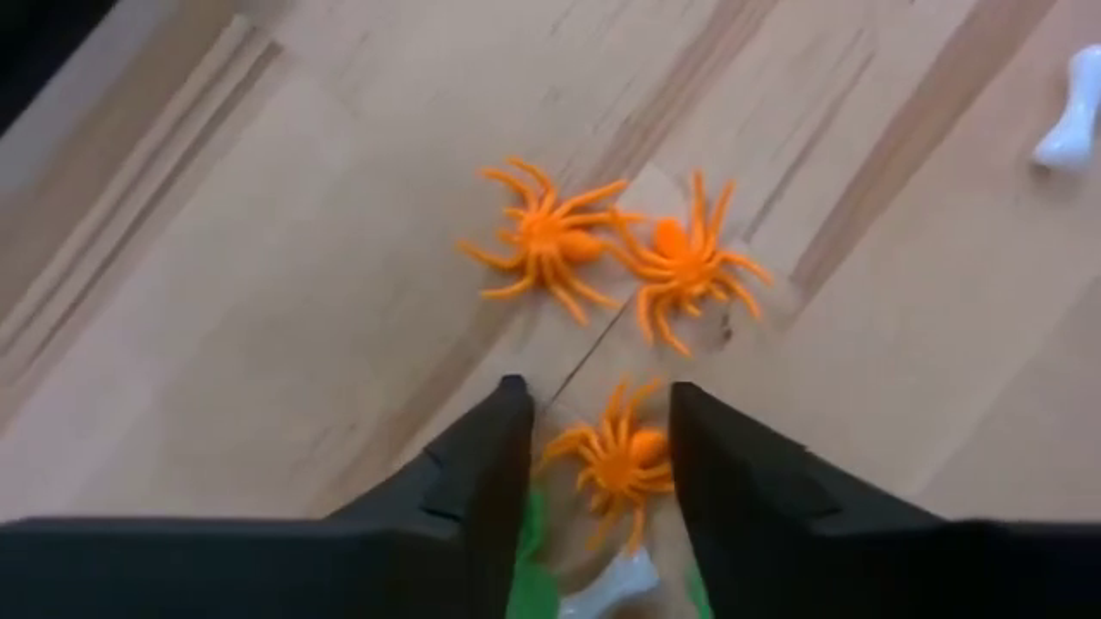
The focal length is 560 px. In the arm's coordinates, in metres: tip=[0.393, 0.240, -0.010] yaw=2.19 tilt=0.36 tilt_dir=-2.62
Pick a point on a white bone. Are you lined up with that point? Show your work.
White bone: at (1069, 114)
Where the gripper would land: (605, 411)
Offset right in the image ≈ 0.087 m
Offset up in the image ≈ 0.056 m
Image right, in the arm's axes = (cos(yaw), sin(yaw)) = (cos(2.19), sin(2.19)) = (-0.580, 0.814)
Image up, in the arm's axes = (-sin(yaw), cos(yaw)) = (-0.814, -0.580)
Move = offset right × image right + offset up × image up = 0.087 × (-0.580, 0.814) + 0.056 × (-0.814, -0.580) = (-0.096, 0.038) m
Target = tip + move = (0.393, 0.240) + (-0.096, 0.038) = (0.297, 0.278) m
Distance to move = √((-0.096)² + 0.038²) = 0.103 m
Lined up (within 0.02 m)? 0.103 ≥ 0.02, so no
